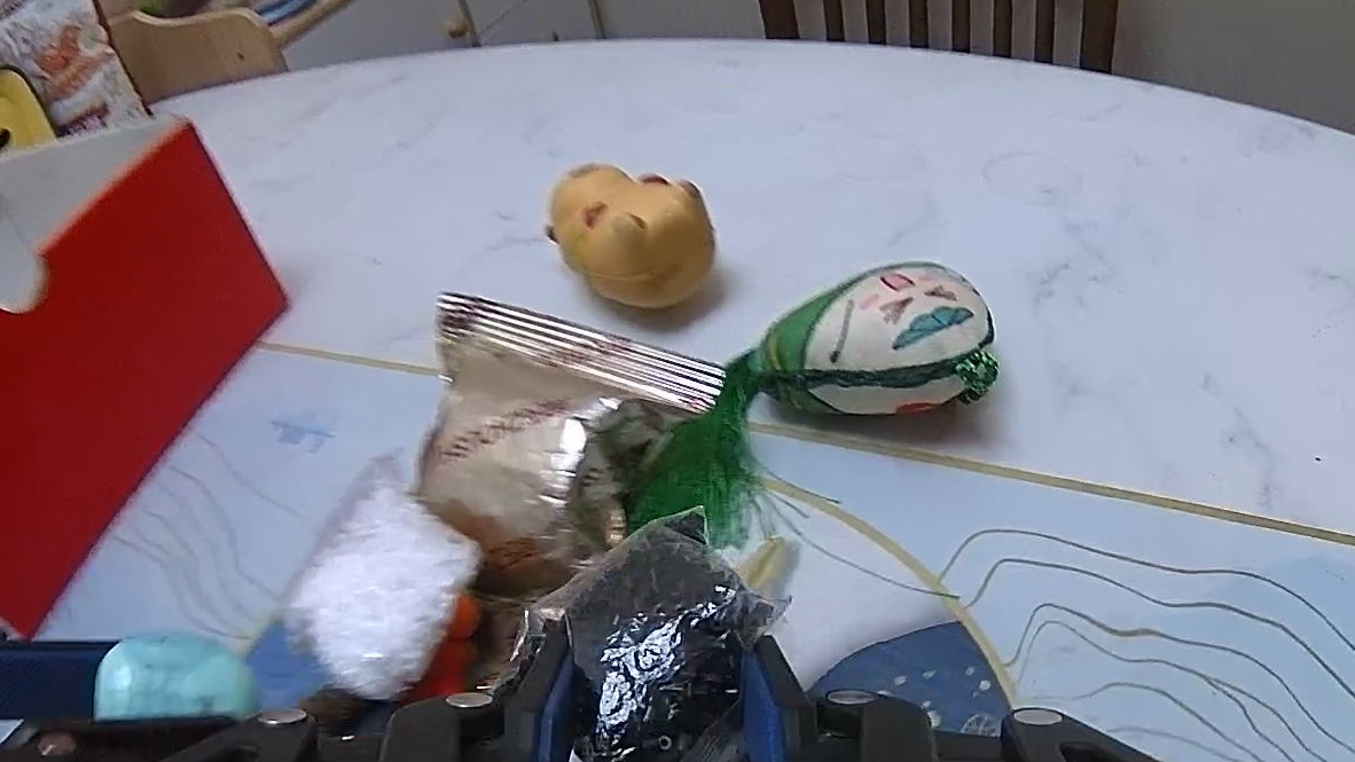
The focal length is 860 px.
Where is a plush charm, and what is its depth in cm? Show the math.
Pixel: (643, 246)
Edges: (617, 302), (643, 176)
Span in pixels = √((643 - 617)² + (302 - 176)²) = 129 px
Real span ≈ 4.7 cm
Distance = focal length · real span / span in pixels = 860 · 4.7 / 129 = 31.3 cm
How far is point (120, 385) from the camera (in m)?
0.31
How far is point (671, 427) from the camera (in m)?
0.24
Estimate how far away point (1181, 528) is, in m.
0.22
